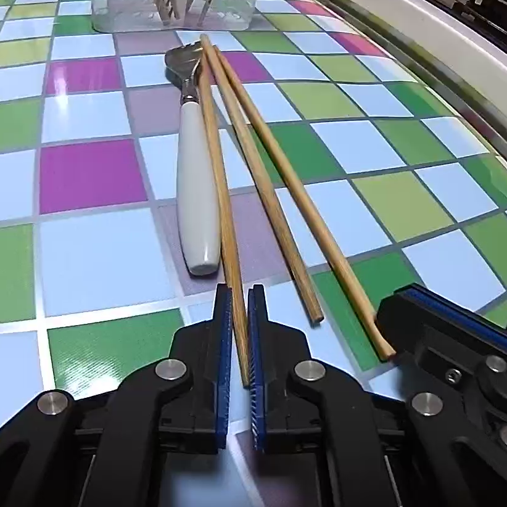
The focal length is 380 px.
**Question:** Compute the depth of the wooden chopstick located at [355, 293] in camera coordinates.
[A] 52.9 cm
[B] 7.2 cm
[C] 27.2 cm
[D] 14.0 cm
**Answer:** D

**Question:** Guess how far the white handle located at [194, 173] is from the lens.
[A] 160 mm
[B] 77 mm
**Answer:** A

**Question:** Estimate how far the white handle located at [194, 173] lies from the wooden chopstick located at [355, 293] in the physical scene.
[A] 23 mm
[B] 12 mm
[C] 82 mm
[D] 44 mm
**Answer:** C

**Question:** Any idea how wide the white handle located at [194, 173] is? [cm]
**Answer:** 1.6 cm

